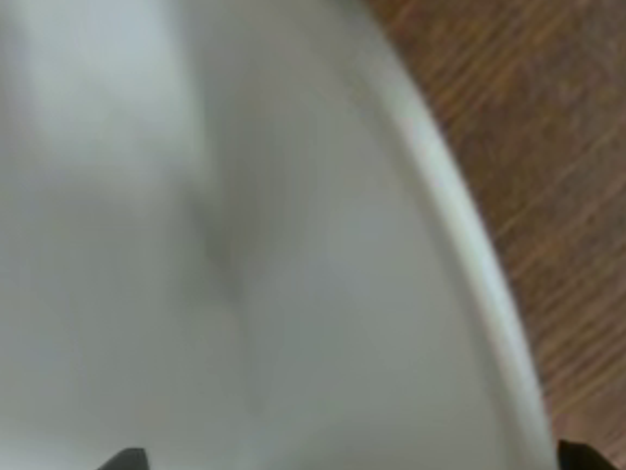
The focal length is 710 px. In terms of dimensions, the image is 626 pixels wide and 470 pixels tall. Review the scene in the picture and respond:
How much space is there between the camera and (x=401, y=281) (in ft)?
0.318

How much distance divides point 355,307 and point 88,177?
43mm

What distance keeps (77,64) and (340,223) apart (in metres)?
0.042

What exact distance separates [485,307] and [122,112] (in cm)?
5.7

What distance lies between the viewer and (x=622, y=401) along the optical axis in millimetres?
98

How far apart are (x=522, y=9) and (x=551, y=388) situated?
5.2 cm

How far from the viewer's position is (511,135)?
0.294ft

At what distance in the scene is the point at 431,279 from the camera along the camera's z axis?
0.096 metres

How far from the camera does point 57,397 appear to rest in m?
0.121

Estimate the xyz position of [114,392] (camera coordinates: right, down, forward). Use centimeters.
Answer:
(-3.3, 2.6, 11.8)

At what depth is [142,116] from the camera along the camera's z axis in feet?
0.321

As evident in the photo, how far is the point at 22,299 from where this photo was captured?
0.381 ft

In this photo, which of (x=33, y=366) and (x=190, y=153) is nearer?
(x=190, y=153)

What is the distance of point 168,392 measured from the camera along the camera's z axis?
4.53 inches

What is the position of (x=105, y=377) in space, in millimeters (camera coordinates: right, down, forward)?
(-34, 23, 117)

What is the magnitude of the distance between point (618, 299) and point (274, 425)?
55 mm

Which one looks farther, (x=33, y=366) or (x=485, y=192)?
(x=33, y=366)

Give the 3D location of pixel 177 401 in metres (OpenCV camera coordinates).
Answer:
(-0.022, 0.027, 0.115)

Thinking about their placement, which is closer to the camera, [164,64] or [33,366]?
[164,64]

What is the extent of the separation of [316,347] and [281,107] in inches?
1.40

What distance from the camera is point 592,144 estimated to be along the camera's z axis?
8.8 centimetres
